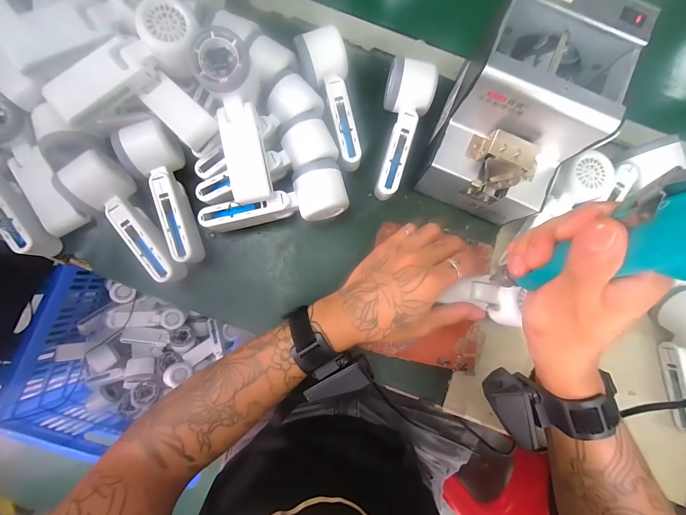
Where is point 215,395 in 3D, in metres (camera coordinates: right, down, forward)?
(-0.117, 0.127, 0.268)

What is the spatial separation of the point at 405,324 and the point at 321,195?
0.17m

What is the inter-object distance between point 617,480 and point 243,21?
57.0cm

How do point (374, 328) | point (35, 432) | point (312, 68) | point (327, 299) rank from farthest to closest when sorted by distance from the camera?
point (35, 432) → point (312, 68) → point (327, 299) → point (374, 328)

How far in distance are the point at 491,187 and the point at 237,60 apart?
0.936 ft

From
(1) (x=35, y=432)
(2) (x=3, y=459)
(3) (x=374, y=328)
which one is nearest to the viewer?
(3) (x=374, y=328)

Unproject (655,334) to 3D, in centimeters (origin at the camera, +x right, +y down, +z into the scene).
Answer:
(37.9, 9.3, 35.3)

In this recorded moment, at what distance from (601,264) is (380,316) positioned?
16.0 centimetres

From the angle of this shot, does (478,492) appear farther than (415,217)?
Yes

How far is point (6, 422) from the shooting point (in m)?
0.56

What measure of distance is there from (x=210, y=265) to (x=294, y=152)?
0.539 feet

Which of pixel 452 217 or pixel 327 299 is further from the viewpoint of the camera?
pixel 452 217

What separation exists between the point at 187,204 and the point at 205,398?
217 millimetres

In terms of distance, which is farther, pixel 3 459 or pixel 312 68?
pixel 3 459

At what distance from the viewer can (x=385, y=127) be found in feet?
1.22

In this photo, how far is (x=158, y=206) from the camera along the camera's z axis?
1.041ft

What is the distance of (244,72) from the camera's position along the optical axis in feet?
0.96

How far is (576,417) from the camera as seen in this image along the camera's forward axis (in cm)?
22.5

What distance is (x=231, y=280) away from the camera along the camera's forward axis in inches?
13.69

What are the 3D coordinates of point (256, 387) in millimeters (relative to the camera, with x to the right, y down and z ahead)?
(-81, 122, 273)

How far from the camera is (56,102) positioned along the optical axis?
0.928 ft

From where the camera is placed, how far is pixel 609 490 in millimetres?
229

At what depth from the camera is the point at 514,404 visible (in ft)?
0.80
